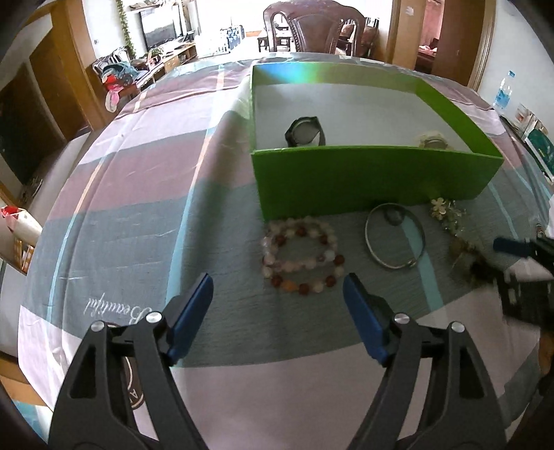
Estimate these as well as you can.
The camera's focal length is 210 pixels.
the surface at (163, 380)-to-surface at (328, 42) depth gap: 63.0 centimetres
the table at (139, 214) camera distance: 19.0 centimetres
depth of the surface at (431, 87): 21.4 centimetres
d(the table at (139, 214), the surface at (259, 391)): 19.7 centimetres
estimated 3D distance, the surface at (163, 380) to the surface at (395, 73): 39.6 centimetres
